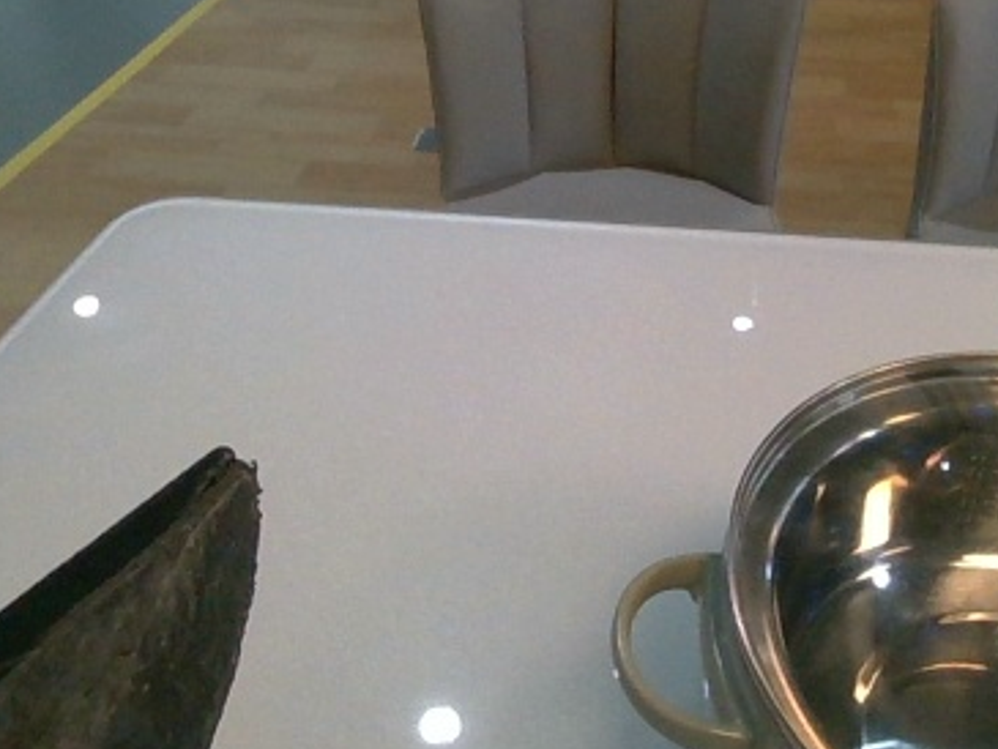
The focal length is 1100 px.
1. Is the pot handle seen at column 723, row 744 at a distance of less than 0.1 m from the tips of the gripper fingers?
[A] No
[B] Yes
A
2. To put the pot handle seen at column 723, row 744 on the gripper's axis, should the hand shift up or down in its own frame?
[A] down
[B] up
A
